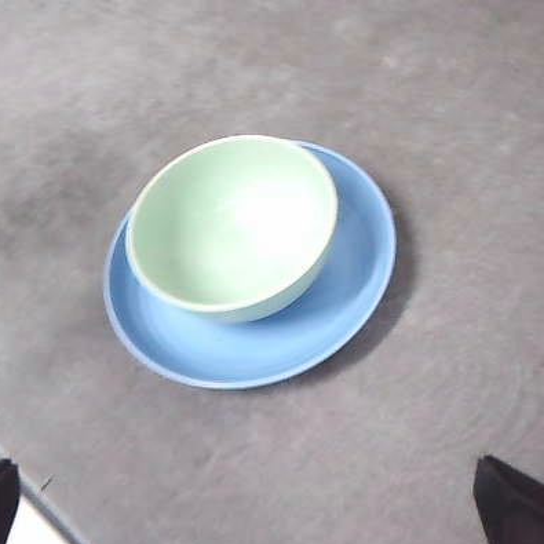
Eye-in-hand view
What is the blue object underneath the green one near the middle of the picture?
It's a round blue plate or shallow dish with a raised rim.
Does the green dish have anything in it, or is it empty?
It's empty
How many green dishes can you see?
Just one
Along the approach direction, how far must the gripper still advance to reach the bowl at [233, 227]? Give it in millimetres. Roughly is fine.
Still 334 millimetres.
